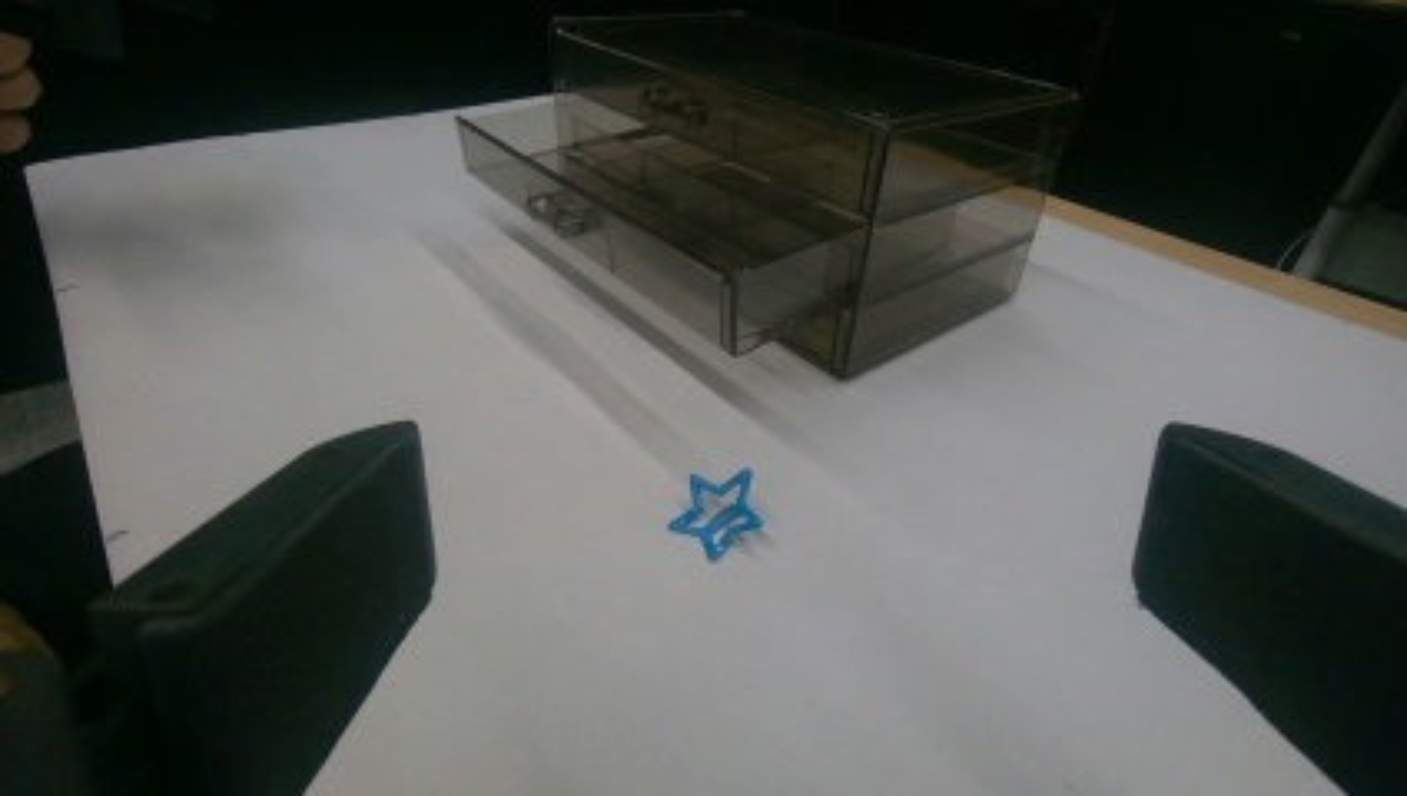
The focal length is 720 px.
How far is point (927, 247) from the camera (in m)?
0.293
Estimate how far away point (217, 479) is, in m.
0.240
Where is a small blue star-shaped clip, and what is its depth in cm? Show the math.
Location: (721, 522)
Opposite edges: (671, 521), (753, 511)
Size in the image = √((753 − 671)² + (521 − 511)²) = 83 px
Physical size ≈ 2.7 cm
Depth = focal length × physical size / size in the image = 720 × 2.7 / 83 = 23.4 cm
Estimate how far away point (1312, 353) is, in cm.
34.0
